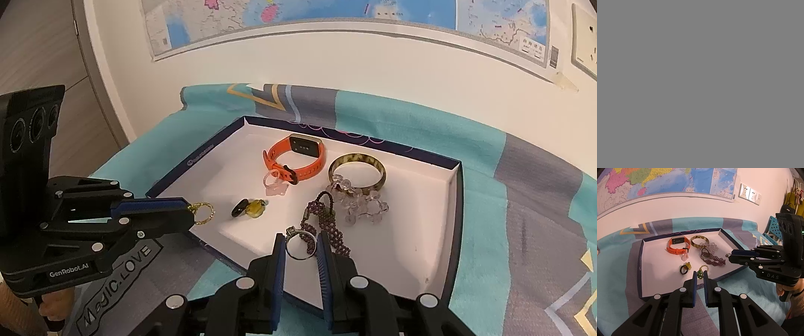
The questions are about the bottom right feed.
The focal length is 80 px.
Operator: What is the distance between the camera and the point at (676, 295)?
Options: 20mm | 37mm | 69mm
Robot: 69mm
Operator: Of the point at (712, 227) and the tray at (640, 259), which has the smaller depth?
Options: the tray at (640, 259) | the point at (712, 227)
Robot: the tray at (640, 259)
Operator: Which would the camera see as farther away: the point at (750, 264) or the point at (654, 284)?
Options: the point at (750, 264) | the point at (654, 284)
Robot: the point at (654, 284)
